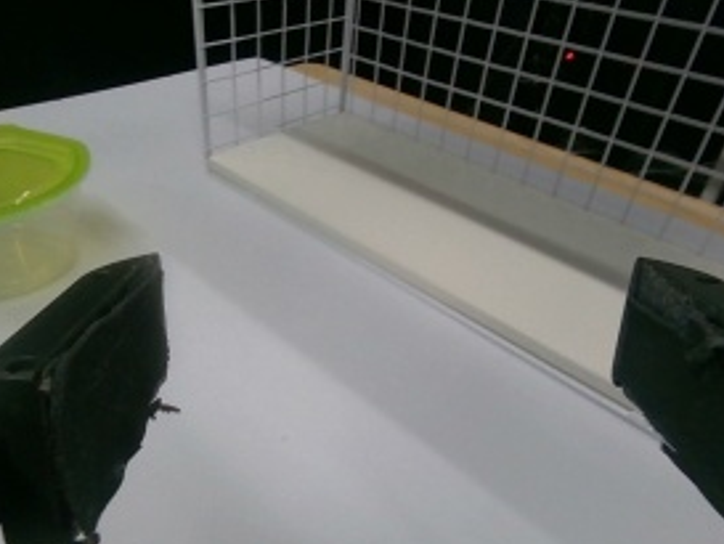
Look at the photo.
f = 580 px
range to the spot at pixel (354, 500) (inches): 9.2
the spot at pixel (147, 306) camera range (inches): 3.4
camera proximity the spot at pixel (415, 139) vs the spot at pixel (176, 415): spot at pixel (176, 415)
